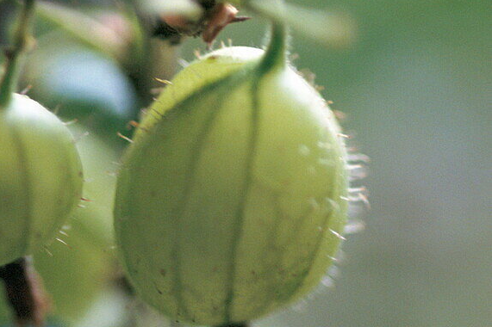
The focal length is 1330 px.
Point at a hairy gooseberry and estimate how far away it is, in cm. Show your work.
Location: (233, 191)
Opposite edges: (195, 322), (272, 51)
Size in the image = √((272 − 195)² + (322 − 51)²) = 282 px
Actual size ≈ 2.1 cm
Depth = focal length × actual size ÷ size in the image = 1330 × 2.1 ÷ 282 = 9.9 cm
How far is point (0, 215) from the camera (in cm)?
9.7
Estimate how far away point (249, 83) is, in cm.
9.8
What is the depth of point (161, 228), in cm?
9.9
